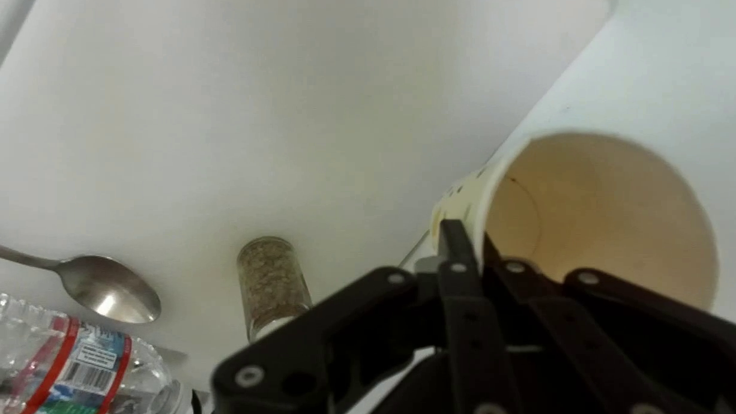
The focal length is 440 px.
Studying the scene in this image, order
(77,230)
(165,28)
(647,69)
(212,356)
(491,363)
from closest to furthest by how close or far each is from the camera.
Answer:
(491,363), (165,28), (77,230), (647,69), (212,356)

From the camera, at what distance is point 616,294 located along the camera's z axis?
0.368ft

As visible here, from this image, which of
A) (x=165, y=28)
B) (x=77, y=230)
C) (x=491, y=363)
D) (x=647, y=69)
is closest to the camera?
(x=491, y=363)

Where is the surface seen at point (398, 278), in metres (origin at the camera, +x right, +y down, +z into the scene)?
(0.009, 0.020, 0.122)

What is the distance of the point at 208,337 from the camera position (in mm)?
355

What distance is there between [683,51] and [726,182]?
0.550 feet

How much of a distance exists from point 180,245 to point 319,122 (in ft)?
0.42

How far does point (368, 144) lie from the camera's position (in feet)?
1.03

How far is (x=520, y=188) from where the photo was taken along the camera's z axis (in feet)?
0.74

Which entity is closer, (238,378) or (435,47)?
(238,378)

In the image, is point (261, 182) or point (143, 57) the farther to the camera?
point (261, 182)

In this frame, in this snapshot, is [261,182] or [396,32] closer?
[396,32]

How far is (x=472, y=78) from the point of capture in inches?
12.30

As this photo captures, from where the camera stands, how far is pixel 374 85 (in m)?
0.29

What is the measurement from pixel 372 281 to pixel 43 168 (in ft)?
0.77

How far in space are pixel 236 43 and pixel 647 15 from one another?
0.928ft

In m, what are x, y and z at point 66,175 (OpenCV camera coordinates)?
(-0.176, -0.018, 0.261)

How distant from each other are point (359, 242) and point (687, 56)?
11.42 inches

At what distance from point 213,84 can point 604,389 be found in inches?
9.96

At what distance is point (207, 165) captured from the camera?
28.5 cm

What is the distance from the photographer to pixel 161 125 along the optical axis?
0.27 meters

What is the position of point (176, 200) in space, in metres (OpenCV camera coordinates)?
(-0.125, -0.005, 0.290)

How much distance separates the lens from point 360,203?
1.103ft
